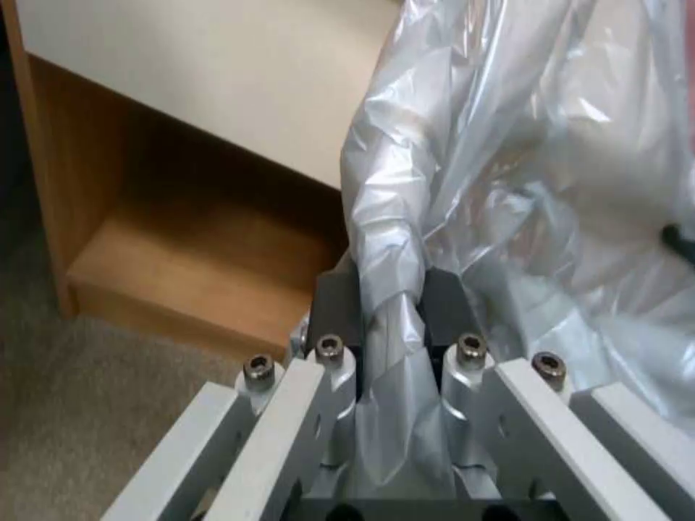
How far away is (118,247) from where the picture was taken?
464mm

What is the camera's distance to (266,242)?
57.0cm

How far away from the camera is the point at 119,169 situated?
0.485m

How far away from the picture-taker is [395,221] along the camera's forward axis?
11.5 centimetres

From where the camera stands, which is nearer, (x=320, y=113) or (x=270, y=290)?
(x=320, y=113)

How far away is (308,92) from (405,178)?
0.188 metres

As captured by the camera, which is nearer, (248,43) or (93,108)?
(248,43)

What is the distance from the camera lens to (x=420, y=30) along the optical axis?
0.138m

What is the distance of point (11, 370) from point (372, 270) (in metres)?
0.504

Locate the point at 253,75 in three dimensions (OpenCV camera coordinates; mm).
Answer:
(-75, -107, 277)

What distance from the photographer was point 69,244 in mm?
412

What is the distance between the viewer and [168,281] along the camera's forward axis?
0.467 metres

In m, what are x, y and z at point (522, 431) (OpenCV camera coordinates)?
(0.036, 0.028, 0.074)

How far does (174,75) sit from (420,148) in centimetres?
23.7

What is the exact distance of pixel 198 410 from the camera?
0.257 ft

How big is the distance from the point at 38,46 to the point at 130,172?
268 millimetres

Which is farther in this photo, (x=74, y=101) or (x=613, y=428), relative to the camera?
(x=74, y=101)
